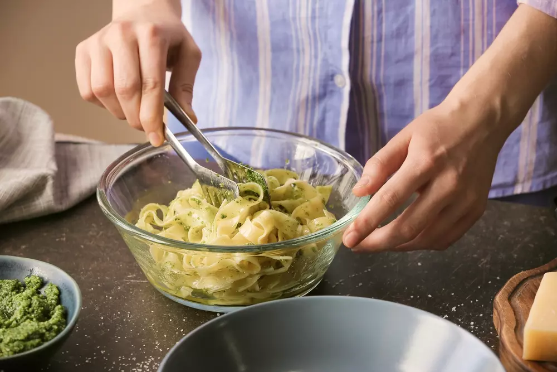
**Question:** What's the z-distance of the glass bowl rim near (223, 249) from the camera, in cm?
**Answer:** 80.8 centimetres

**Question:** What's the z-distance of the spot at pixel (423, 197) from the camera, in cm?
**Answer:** 89.8 centimetres

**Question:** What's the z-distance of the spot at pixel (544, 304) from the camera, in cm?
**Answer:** 78.1 centimetres

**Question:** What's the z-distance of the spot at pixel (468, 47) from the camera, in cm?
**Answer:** 111.3 centimetres

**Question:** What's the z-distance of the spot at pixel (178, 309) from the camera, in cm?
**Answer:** 88.7 centimetres

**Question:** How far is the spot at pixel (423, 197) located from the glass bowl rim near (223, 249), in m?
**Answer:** 0.209 metres

